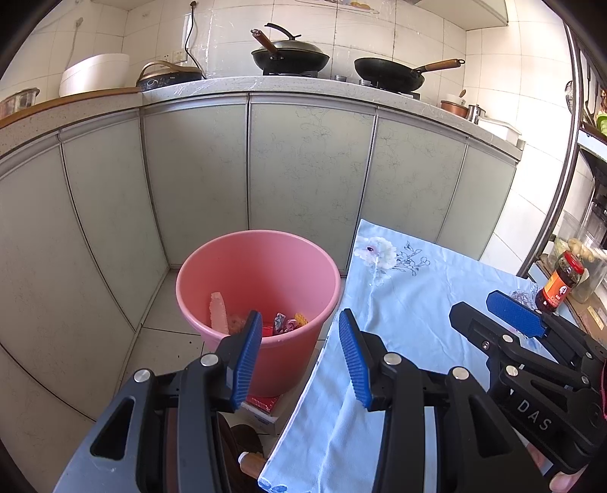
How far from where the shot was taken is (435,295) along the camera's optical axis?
315 mm

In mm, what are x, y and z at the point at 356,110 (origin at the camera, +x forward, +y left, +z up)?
(603, -167, 453)

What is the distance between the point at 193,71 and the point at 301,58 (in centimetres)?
42.1

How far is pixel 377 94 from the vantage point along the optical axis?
0.559 metres

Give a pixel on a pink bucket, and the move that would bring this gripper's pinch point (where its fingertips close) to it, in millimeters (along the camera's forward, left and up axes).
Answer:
(258, 281), offset (304, 82, -9)

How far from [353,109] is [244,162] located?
38.6 cm

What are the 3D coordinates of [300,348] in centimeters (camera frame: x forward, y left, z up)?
(26.2, 0.3, -10.7)

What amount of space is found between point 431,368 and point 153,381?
26.9cm

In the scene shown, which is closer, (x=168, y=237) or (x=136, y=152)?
(x=136, y=152)

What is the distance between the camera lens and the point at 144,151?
0.611 meters

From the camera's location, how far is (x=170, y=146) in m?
0.624

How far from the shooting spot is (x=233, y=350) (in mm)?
86

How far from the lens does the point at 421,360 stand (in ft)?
0.749

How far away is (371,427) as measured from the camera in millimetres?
167

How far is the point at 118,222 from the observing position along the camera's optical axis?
537 millimetres

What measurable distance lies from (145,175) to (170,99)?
0.921ft

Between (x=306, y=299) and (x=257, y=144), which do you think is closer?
(x=306, y=299)

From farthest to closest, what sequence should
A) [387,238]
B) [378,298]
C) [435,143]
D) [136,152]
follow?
[435,143] > [136,152] > [387,238] > [378,298]
